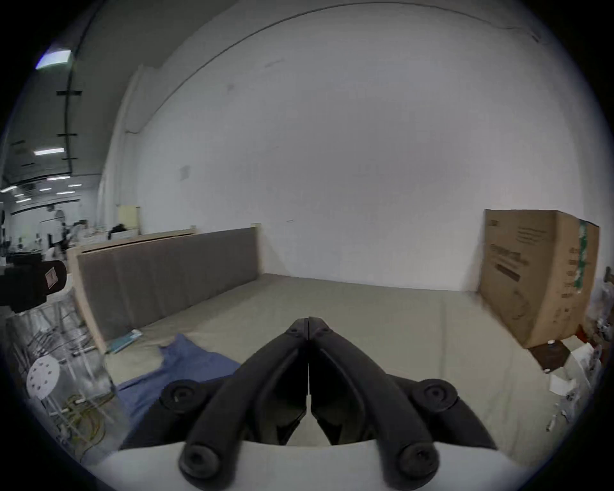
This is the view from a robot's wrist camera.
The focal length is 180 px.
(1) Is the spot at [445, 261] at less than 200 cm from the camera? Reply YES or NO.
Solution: YES
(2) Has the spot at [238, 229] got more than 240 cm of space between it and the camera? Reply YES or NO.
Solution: NO
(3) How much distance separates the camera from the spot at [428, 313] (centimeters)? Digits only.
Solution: 66
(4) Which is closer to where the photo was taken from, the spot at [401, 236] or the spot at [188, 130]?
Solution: spot at [401, 236]
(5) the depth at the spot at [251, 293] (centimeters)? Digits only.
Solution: 97
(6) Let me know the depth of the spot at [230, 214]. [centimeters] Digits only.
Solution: 145
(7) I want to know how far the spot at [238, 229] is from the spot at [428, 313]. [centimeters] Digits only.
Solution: 117
